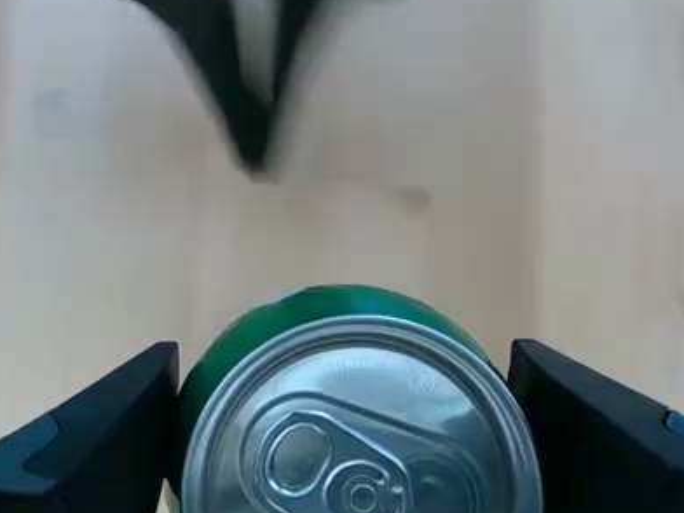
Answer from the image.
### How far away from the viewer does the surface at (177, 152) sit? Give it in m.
0.238 m.

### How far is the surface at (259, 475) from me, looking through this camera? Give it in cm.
It's roughly 7.6 cm from the lens.

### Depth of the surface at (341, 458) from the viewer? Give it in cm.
It's 7.8 cm away.

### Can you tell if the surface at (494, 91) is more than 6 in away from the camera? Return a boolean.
true

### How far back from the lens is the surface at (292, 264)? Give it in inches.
Estimated at 9.3 in.

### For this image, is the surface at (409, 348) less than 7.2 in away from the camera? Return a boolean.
true

